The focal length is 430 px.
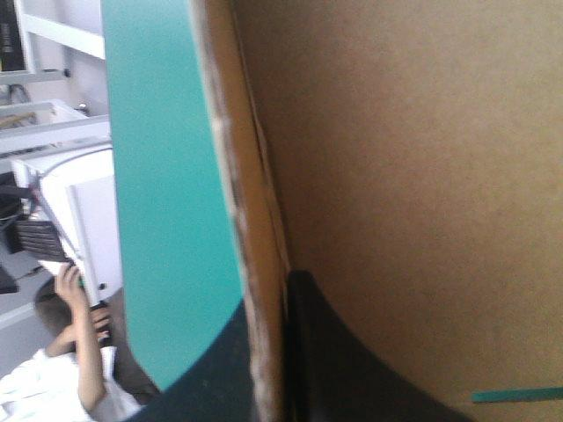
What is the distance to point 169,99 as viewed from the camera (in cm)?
36.4

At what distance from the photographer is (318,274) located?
0.563 ft

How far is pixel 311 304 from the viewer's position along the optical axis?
96 mm

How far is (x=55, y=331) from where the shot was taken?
1.542 metres

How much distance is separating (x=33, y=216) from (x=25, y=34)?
4.501 ft

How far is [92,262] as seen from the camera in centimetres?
138.5

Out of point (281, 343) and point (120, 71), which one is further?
point (120, 71)

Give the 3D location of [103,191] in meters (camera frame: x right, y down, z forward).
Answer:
(-0.536, 0.006, 1.343)

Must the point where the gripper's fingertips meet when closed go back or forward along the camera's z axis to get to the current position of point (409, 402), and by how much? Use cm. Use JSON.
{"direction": "back", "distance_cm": 5.9}

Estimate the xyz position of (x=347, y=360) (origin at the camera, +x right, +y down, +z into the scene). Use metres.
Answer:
(0.012, 0.029, 0.075)

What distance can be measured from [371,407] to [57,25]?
2484 mm

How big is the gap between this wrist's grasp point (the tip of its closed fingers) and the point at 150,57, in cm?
30.5

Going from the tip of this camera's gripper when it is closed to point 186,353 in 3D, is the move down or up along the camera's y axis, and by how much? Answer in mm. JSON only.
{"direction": "down", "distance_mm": 148}

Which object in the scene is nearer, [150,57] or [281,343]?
[281,343]

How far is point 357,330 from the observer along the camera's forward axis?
0.172 meters

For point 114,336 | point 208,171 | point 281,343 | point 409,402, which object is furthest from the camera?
point 114,336

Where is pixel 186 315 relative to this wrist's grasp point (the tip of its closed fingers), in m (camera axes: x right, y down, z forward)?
(-0.095, 0.099, 0.330)

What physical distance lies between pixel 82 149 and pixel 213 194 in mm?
1232

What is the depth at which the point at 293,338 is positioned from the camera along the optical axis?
98 mm

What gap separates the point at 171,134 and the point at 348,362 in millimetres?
329

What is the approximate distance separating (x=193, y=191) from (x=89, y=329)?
3.901 feet

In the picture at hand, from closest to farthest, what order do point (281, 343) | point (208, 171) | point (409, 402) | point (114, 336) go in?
point (409, 402) → point (281, 343) → point (208, 171) → point (114, 336)

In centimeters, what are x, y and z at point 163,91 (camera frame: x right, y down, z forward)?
(-9.7, -8.2, 36.8)

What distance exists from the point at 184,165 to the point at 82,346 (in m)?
1.204

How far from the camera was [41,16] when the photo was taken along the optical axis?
2266 mm

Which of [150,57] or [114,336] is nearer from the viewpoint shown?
[150,57]

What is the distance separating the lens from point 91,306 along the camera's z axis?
140.5 centimetres
